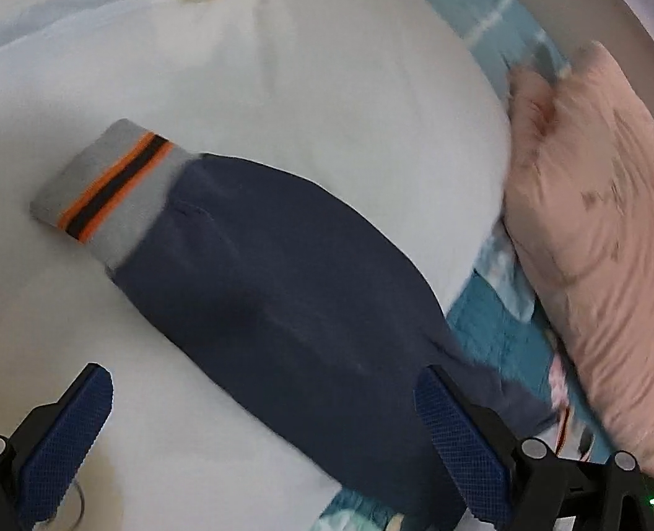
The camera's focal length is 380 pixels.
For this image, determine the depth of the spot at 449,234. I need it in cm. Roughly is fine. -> approximately 30 centimeters
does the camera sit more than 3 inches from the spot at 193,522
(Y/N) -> Y
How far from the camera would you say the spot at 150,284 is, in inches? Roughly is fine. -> approximately 6 inches
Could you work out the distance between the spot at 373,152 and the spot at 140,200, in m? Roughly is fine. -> approximately 0.17 meters
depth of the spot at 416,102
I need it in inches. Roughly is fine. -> approximately 11 inches
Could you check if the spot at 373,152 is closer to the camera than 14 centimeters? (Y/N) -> N
